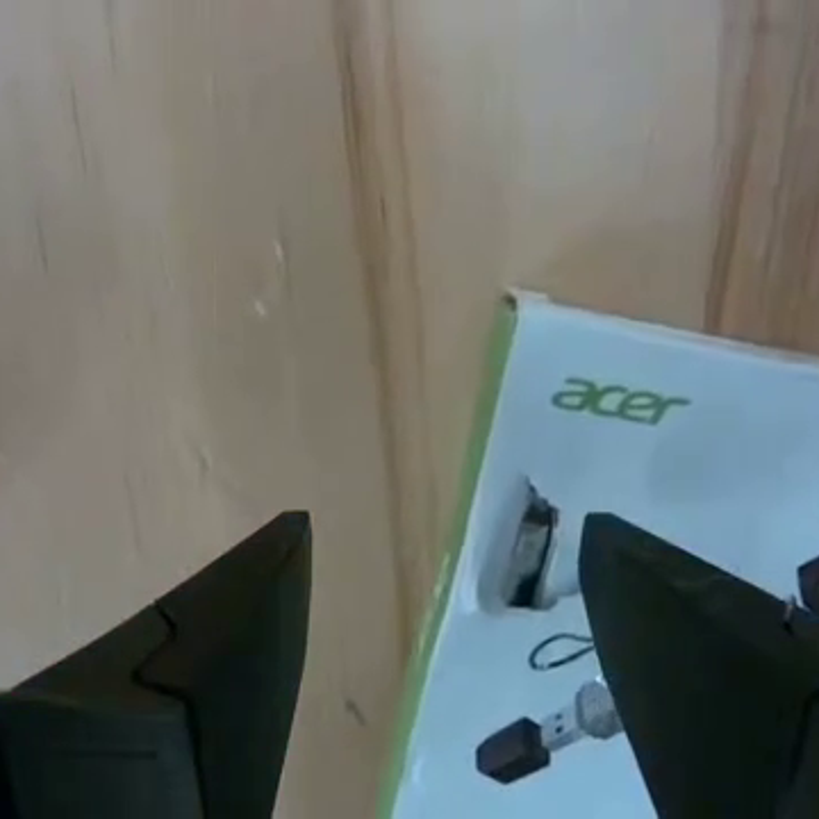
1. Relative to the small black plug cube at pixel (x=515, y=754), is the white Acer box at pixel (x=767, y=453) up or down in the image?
up
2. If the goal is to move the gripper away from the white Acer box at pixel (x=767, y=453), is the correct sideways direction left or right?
left
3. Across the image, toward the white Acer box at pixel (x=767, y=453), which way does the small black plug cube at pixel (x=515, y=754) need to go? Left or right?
right
